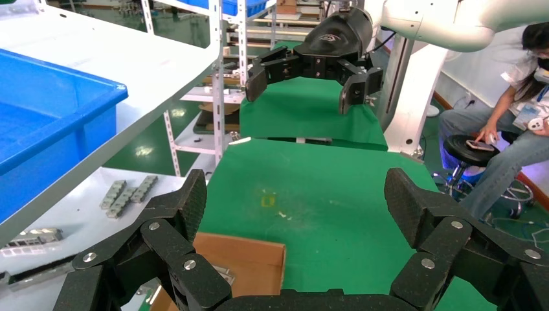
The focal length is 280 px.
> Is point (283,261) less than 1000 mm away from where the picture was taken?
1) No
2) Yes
2
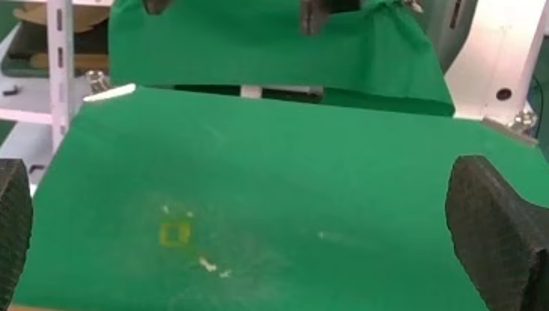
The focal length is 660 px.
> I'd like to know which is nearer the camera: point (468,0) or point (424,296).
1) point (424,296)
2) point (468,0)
1
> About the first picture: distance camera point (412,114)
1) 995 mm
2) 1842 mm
2
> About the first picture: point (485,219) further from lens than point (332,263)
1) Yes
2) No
1
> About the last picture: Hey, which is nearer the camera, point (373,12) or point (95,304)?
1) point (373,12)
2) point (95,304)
2
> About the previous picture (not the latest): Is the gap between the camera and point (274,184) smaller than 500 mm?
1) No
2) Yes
1
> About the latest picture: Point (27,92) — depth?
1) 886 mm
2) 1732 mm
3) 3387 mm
2
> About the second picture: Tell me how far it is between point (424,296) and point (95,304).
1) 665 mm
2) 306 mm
2
